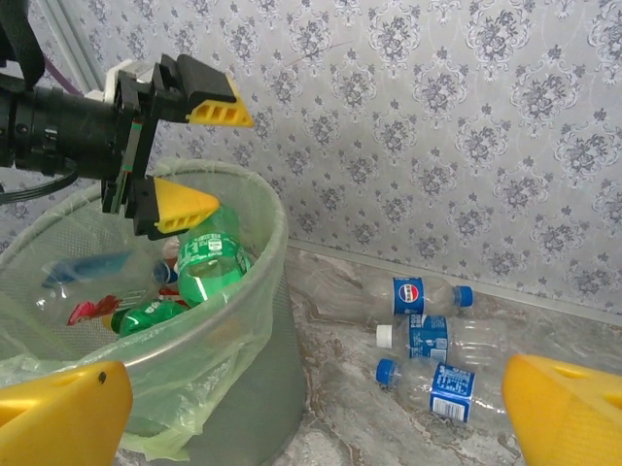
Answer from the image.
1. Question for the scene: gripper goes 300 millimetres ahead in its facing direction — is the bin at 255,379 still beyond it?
No
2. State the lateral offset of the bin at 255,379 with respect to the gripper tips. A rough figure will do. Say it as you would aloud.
Left by fifty-two millimetres
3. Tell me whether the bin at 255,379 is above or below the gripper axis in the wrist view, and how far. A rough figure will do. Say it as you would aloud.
Down by one hundred ninety-three millimetres
